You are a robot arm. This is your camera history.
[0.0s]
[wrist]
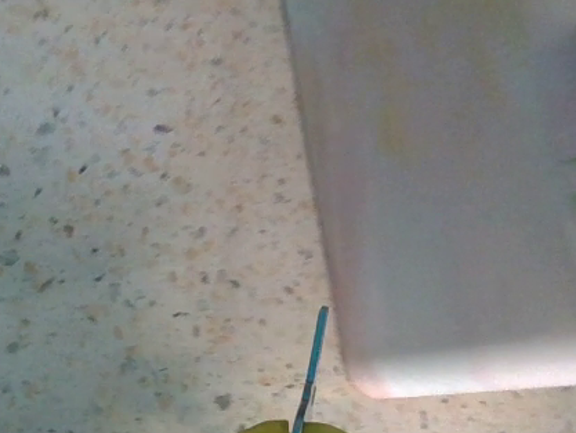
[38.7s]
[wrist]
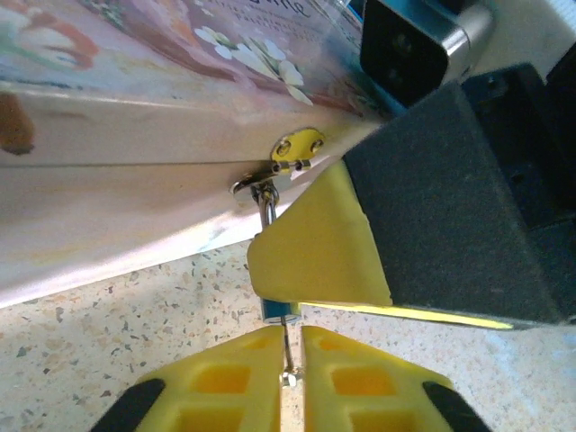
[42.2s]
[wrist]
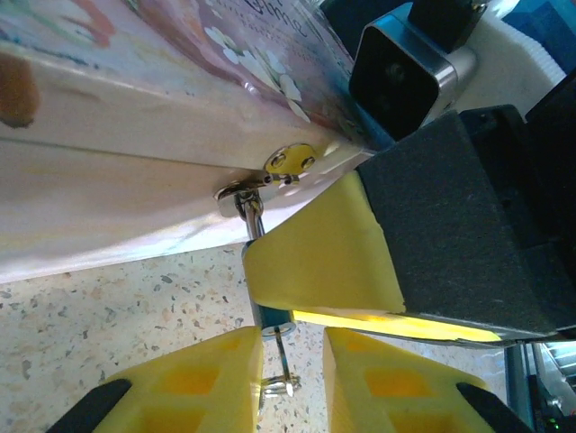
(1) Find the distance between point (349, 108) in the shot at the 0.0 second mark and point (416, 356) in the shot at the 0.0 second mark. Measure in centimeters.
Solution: 7.1 cm
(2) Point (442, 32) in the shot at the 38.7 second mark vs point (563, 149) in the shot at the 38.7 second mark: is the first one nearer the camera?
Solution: no
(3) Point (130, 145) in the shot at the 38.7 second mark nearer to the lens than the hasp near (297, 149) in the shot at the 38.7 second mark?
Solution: yes
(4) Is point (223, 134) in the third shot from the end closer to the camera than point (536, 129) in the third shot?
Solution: no
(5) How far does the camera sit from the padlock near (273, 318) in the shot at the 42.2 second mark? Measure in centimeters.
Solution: 9.9 cm
